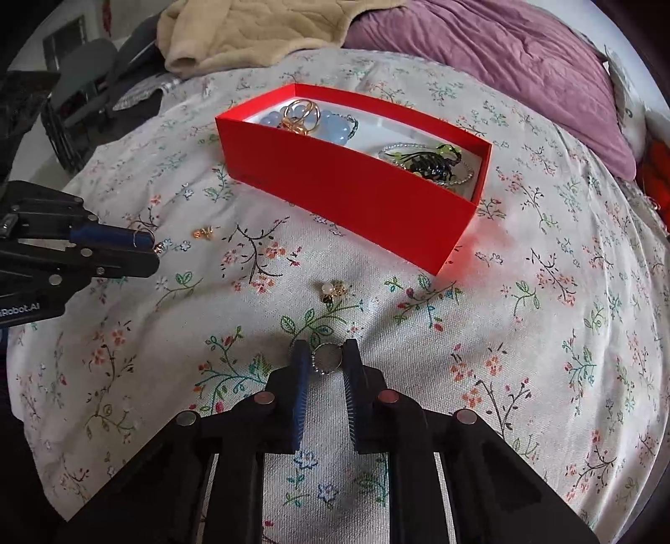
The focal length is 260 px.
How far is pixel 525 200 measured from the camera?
17.7 cm

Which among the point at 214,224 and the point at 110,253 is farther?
the point at 214,224

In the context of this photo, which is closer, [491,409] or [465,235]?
[491,409]

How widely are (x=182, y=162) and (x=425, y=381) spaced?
0.259 m

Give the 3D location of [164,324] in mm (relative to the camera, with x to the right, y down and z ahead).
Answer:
(-92, 23, 123)

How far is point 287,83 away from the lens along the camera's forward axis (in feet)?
1.051

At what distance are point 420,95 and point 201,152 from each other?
283 mm

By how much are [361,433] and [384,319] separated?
0.227 feet

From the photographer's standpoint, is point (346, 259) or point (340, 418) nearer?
point (340, 418)

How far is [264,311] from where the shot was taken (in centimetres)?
12.9

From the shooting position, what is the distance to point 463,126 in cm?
23.8

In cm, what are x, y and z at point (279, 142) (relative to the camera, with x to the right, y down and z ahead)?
(-2.8, -8.3, 13.4)

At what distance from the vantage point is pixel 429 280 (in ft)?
0.452

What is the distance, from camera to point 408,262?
0.145 meters

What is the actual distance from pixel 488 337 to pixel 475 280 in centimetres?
3.5

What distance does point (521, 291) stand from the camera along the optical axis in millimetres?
128

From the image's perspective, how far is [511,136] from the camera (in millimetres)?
228

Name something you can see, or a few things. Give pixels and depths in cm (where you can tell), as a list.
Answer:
- gold charm (204, 232): 15.7 cm
- pearl earring (332, 290): 13.5 cm
- beige blanket (251, 29)
- purple pillow (502, 62)
- silver ring (328, 357)
- red box (347, 193): 13.6 cm
